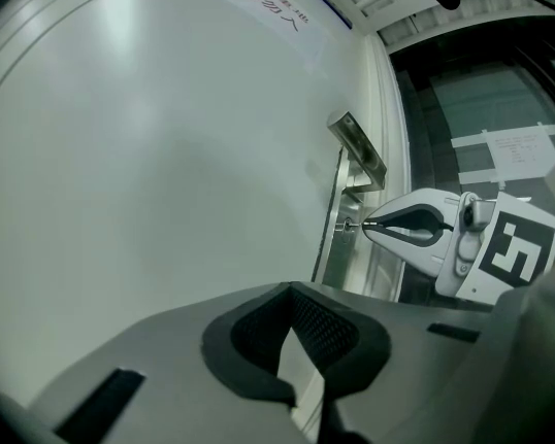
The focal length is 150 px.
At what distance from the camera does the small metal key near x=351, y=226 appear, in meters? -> 0.221m
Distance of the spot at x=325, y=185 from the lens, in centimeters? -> 20.3cm
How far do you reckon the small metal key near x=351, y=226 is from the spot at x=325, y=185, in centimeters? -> 7.5cm
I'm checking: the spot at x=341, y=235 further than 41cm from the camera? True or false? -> false
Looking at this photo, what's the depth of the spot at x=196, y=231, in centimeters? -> 12.0cm
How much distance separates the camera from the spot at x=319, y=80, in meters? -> 0.194m
